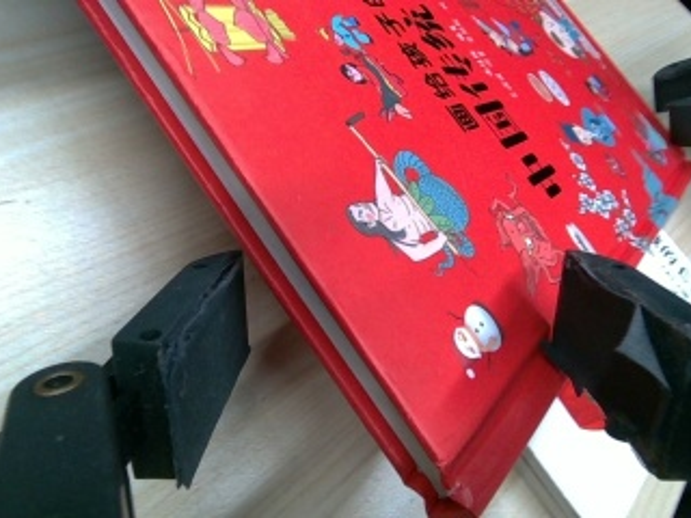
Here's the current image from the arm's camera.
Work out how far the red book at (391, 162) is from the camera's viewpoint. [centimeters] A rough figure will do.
10 cm
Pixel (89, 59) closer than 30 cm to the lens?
yes
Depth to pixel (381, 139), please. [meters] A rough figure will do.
0.11 m
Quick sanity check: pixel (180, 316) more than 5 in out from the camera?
no
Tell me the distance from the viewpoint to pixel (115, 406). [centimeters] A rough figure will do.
6 cm
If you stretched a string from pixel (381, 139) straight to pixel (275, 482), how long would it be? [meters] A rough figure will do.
0.08 m
